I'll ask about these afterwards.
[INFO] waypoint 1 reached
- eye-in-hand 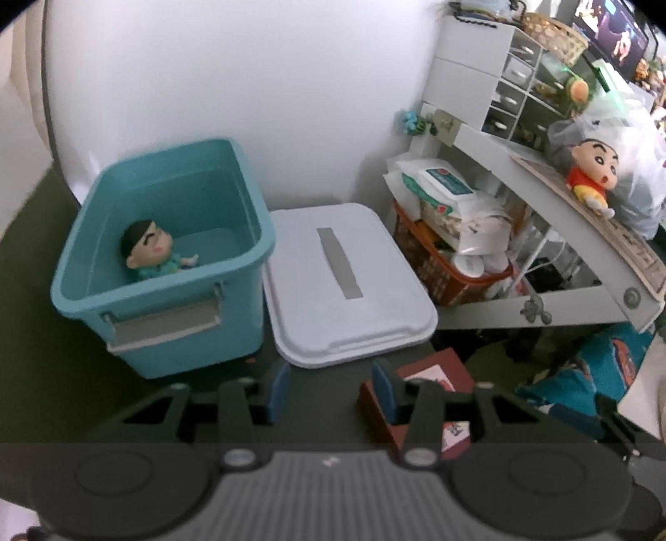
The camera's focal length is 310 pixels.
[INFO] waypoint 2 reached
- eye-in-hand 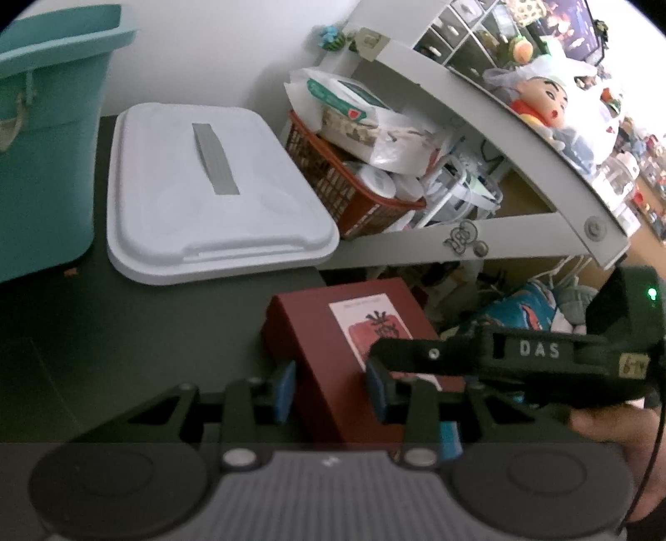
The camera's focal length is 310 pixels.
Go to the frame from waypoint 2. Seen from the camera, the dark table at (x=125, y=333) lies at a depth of 15.9 centimetres.
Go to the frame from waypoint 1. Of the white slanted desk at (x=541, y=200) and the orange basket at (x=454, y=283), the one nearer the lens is the white slanted desk.
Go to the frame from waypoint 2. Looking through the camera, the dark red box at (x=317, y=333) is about 17.0 centimetres away.
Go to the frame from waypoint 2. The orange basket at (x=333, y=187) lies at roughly 35.2 centimetres from the camera.
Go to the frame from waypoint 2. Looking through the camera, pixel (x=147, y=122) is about 25.2 centimetres away.
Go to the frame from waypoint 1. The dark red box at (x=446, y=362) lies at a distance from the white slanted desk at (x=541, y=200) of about 22.3 centimetres.
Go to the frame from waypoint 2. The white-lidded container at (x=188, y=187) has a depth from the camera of 22.2 centimetres.
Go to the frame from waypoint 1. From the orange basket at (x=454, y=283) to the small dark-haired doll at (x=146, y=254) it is 41.4 centimetres.
